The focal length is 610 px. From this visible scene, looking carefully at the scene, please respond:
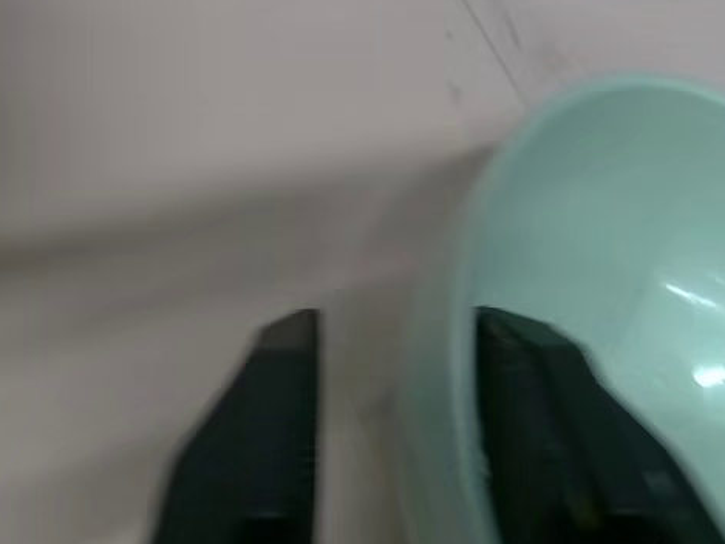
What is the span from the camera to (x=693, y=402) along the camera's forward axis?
0.483 ft

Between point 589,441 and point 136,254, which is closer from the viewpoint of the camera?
point 589,441

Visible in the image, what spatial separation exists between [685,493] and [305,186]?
0.299 feet

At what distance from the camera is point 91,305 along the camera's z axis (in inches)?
4.11

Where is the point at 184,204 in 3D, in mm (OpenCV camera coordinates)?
(-35, -13, 119)

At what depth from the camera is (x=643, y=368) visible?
145 millimetres

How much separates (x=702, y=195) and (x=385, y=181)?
2.76 inches

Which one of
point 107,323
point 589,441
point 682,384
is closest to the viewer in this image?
point 589,441

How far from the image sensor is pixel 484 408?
0.265ft

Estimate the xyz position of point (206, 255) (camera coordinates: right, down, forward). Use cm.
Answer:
(-3.0, -0.3, 11.7)

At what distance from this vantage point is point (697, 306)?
14.9cm

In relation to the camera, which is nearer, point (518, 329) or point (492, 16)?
point (518, 329)

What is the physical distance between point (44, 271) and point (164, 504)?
0.057 meters

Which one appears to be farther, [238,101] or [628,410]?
[238,101]

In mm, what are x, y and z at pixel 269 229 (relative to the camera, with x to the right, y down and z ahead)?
(-19, -9, 125)

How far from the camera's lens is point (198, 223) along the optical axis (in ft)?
0.391

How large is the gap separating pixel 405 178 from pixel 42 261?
0.264 feet

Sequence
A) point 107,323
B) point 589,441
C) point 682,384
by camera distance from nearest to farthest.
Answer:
point 589,441, point 107,323, point 682,384

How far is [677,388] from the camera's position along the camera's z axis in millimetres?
147

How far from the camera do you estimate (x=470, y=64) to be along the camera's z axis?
0.168 m

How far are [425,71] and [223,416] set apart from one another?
0.117 m

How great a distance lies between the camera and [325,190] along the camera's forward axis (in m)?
0.134

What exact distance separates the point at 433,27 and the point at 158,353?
0.116m
